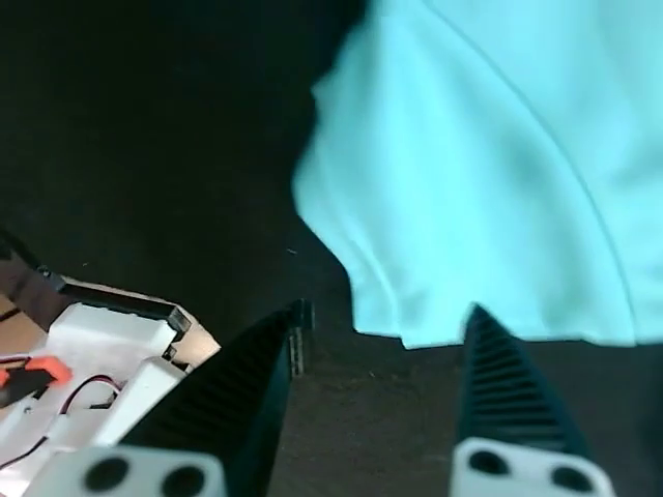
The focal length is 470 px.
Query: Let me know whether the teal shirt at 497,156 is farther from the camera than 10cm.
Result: yep
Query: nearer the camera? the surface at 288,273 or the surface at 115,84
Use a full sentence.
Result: For the surface at 288,273 versus the surface at 115,84, closer to the camera is the surface at 115,84.
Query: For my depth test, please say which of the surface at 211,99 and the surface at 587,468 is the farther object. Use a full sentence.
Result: Comparing the surface at 587,468 and the surface at 211,99, the more distant object is the surface at 211,99.
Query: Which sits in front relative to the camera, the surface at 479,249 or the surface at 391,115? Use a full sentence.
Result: Between the surface at 479,249 and the surface at 391,115, the one more in the foreground is the surface at 391,115.
